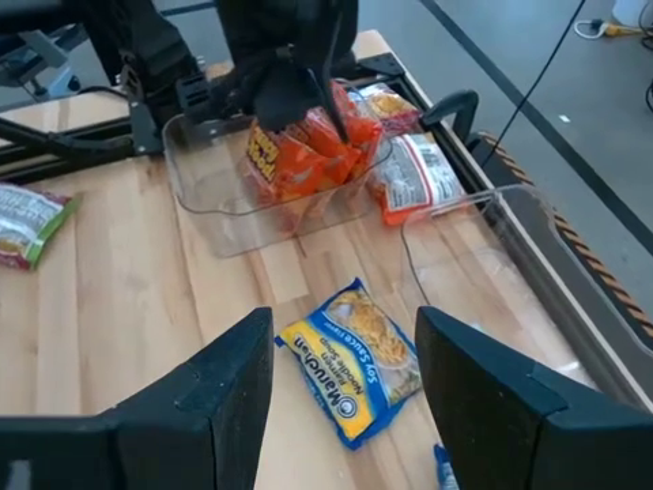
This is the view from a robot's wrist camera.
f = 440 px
In terms of distance to the camera, between the spot at pixel <304, 44> and the spot at pixel <17, 286> the larger belongs to the spot at pixel <17, 286>.
Between the spot at pixel <471, 419> and the spot at pixel <78, 123>, the one that comes first in depth is the spot at pixel <471, 419>.
From the spot at pixel <91, 392> to the spot at pixel <363, 342> it is 11.8 inches.
Judging by eye, the spot at pixel <91, 392> is 18.3 inches from the camera.
Relative to the camera, the spot at pixel <391, 389> sits at a depth of 17.4 inches.
In camera coordinates, the spot at pixel <363, 342> has a depth of 18.1 inches.
